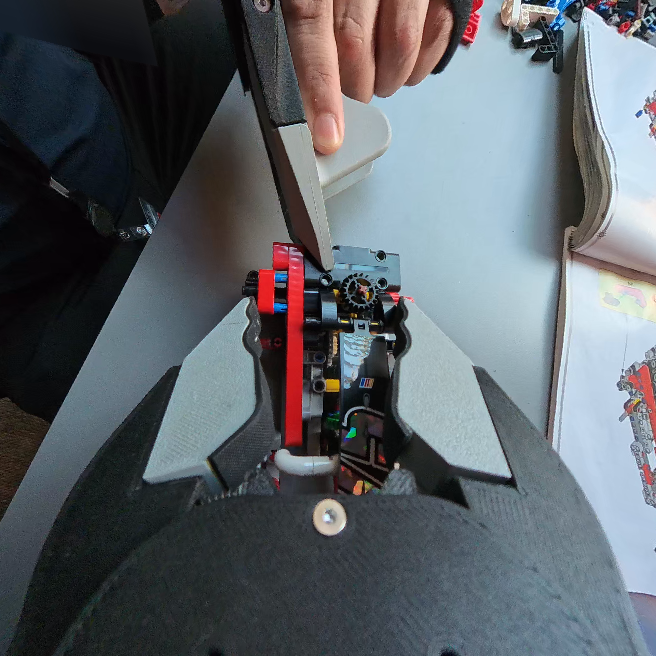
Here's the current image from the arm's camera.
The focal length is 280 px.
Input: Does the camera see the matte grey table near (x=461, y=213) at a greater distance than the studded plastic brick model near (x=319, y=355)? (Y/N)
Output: Y.
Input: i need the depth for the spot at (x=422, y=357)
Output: 9.4 cm.
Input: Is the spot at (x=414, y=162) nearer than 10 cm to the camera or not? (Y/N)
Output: N.
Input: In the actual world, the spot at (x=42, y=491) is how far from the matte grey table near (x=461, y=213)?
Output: 32.9 cm.
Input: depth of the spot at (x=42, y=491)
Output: 14.8 cm.
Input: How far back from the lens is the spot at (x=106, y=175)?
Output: 25.4 cm.
